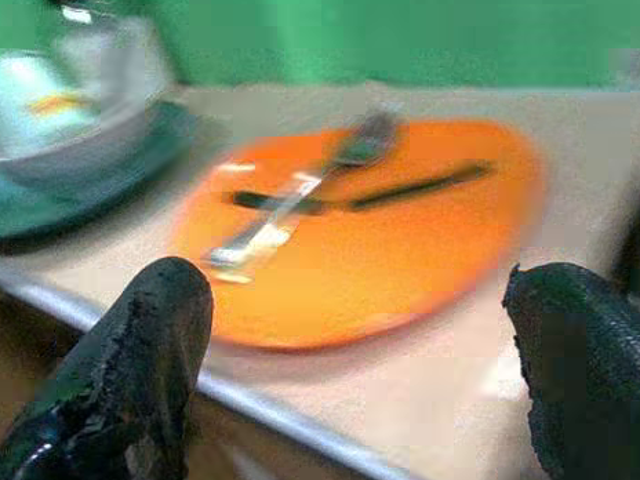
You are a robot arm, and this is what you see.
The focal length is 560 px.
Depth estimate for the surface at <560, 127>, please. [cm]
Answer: About 37.3 centimetres.
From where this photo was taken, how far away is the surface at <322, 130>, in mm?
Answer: About 467 millimetres.
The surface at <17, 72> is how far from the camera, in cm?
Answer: About 43.0 centimetres.
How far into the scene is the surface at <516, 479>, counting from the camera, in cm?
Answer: About 18.5 centimetres.
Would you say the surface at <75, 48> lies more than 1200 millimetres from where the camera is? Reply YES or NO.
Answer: NO.
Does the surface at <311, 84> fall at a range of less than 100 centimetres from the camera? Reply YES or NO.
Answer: YES.
